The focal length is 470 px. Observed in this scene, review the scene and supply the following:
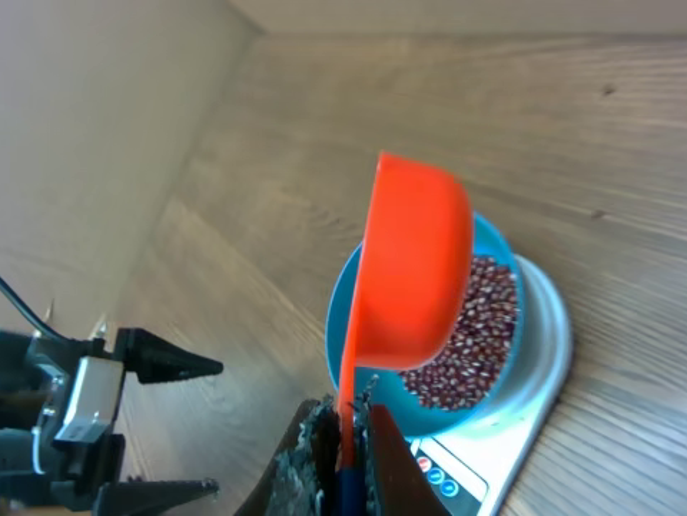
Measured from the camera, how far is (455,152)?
480mm

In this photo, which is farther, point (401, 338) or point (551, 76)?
point (551, 76)

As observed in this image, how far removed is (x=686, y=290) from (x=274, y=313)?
0.443 m

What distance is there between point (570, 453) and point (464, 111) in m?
0.341

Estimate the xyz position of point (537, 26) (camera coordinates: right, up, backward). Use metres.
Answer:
(0.192, 0.228, -0.448)

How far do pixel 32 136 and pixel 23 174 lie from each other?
0.227 ft

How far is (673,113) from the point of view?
0.341m

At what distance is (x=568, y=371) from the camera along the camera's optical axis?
334mm

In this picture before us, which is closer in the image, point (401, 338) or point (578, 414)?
point (401, 338)

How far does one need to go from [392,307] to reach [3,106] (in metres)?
0.930

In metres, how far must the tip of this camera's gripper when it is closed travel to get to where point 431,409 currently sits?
0.277

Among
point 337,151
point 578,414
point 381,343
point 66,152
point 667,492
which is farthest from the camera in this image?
point 66,152

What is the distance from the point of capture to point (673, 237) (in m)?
0.315

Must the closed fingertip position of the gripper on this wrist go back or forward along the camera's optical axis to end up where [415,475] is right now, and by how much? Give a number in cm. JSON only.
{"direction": "back", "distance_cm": 3.1}

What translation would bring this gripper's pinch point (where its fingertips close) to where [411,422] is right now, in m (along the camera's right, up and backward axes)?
(0.047, -0.086, -0.244)

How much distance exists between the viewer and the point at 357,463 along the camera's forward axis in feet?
0.253

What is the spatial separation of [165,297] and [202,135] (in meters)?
0.351

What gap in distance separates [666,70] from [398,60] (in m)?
0.322

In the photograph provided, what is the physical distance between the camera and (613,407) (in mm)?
308

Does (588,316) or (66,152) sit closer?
(588,316)

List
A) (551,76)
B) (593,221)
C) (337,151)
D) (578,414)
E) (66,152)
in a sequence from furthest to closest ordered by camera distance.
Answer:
1. (66,152)
2. (337,151)
3. (551,76)
4. (593,221)
5. (578,414)

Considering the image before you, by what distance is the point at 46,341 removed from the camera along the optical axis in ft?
0.990

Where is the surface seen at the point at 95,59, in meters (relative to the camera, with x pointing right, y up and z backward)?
(-0.437, 0.350, -0.826)

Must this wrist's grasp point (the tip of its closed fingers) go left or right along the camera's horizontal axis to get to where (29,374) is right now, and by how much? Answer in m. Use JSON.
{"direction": "left", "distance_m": 0.224}

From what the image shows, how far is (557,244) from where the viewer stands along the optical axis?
37.1 centimetres

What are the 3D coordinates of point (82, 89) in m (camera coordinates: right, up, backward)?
(-0.465, 0.300, -0.836)

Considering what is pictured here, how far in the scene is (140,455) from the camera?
0.722 meters
